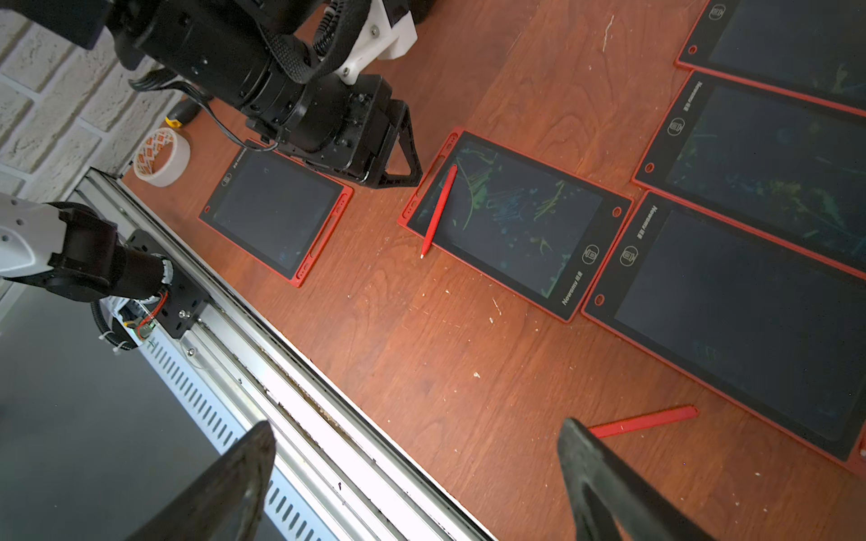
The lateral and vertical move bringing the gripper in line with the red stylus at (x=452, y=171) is 3.4 centimetres right and 2.0 centimetres up.
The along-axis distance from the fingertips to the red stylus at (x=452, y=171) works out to 31.7 centimetres.
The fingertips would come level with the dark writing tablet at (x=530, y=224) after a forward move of 25.8 centimetres.
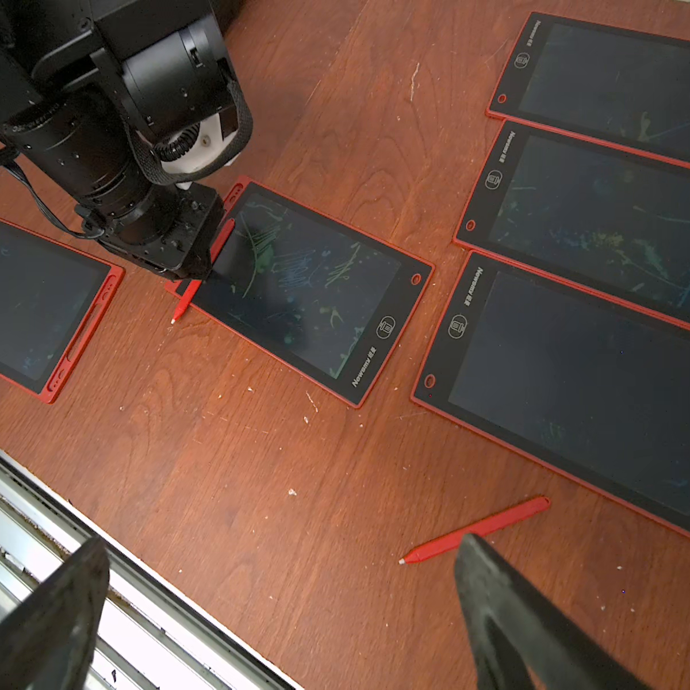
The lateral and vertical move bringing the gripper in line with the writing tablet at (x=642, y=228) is 30.6 centimetres right and 2.0 centimetres up.
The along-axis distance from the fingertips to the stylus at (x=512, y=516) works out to 13.9 centimetres.
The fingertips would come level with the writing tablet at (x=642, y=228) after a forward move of 28.2 centimetres.
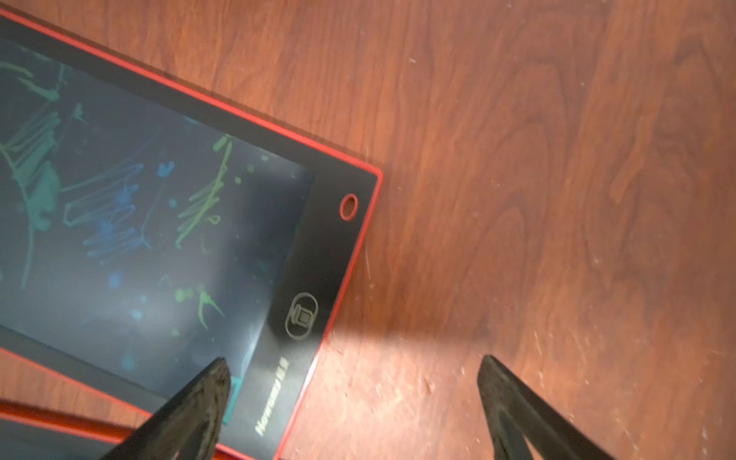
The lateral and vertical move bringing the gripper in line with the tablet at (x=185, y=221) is 8.3 centimetres left and 3.6 centimetres up.
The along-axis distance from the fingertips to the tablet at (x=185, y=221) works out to 4.6 centimetres.
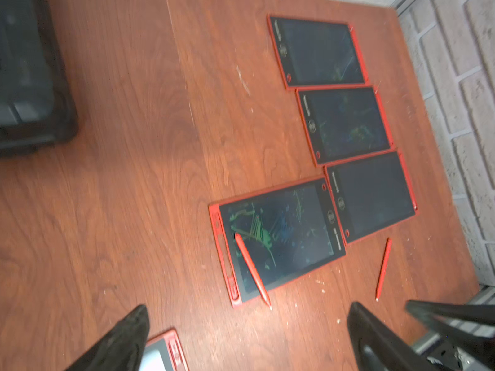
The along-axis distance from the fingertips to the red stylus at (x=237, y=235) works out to 18.9 centimetres.
